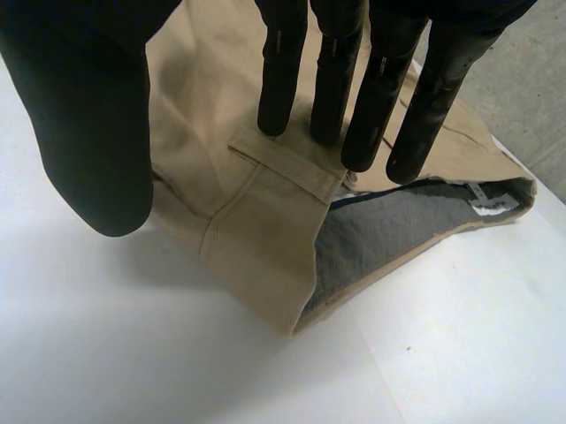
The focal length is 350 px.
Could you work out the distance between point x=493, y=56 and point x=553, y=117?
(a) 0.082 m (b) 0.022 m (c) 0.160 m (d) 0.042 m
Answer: c
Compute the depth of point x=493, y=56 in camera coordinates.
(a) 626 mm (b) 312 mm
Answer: a
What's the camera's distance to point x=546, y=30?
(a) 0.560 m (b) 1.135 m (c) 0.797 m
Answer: a
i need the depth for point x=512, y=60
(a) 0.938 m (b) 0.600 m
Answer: b
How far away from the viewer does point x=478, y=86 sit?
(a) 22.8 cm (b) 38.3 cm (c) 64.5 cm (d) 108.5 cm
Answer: c
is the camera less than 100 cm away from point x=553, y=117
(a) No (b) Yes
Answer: b
